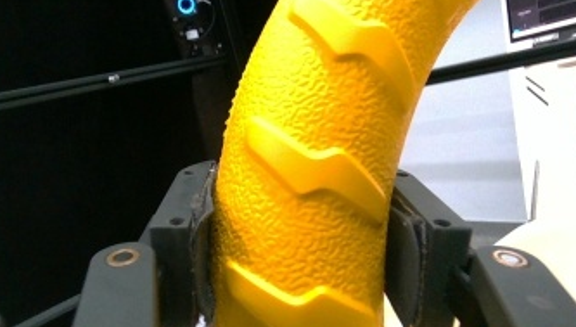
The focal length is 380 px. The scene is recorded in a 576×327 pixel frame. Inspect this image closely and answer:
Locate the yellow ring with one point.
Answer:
[310, 198]

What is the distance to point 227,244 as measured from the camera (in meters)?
0.08

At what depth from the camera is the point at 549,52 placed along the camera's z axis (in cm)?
88.7

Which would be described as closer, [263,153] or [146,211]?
[263,153]

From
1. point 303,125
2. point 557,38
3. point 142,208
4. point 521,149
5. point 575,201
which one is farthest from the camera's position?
point 575,201

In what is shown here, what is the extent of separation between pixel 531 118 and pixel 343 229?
1.84 m

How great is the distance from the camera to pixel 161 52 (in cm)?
123.1

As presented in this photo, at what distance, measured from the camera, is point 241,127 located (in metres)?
0.08

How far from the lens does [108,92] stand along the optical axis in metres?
1.06

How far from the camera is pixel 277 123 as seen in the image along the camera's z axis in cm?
7.2

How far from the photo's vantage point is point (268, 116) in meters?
0.07

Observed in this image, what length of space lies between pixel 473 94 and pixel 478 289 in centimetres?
159.8

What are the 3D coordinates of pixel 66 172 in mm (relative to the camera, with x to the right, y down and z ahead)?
(-595, 23, 965)

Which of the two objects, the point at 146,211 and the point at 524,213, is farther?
the point at 524,213

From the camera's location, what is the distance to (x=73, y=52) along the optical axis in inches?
39.37

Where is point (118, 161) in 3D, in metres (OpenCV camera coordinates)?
(-0.504, -0.005, 1.083)

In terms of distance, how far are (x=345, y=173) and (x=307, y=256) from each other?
1.7 cm

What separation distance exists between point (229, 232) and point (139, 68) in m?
1.22
